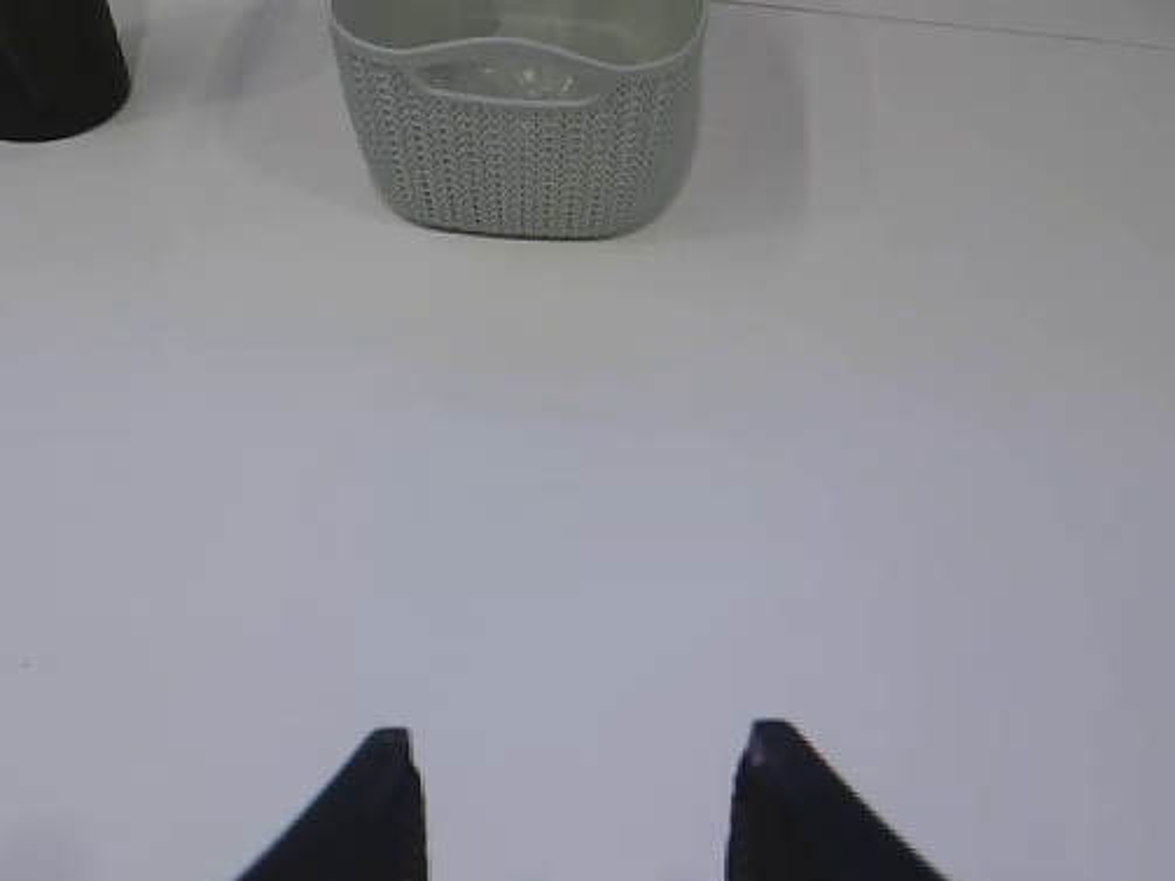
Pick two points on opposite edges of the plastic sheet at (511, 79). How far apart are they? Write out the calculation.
Physical size ≈ 6.0 cm
Opposite edges: (428, 79), (585, 79)
Size in the image = 585 − 428 = 157 px
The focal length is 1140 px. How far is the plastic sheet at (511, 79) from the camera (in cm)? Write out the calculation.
Distance = focal length × physical size ÷ size in the image = 1140 × 6.0 ÷ 157 = 43.6 cm
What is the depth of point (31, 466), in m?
0.419
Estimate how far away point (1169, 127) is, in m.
0.579
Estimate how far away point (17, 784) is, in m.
0.345
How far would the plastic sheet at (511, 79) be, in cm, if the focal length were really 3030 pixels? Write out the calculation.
Distance = focal length × physical size ÷ size in the image = 3030 × 6.0 ÷ 157 = 115.8 cm
